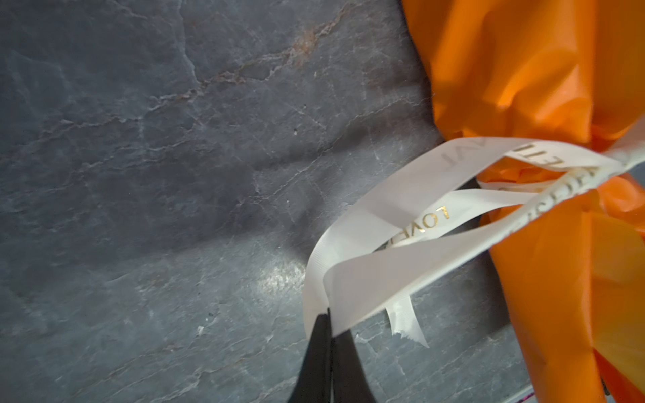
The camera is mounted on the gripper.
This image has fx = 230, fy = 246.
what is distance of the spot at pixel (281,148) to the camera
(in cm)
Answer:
13.7 cm
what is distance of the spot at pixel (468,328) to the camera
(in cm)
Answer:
21.5 cm
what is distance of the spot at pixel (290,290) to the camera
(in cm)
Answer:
15.5 cm
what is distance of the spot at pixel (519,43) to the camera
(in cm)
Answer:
11.0 cm
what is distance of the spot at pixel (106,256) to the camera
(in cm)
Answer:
12.1 cm
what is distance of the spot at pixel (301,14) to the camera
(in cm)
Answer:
12.8 cm
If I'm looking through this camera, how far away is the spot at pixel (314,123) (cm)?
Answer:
14.0 cm
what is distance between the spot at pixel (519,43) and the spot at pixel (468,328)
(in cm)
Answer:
21.8 cm
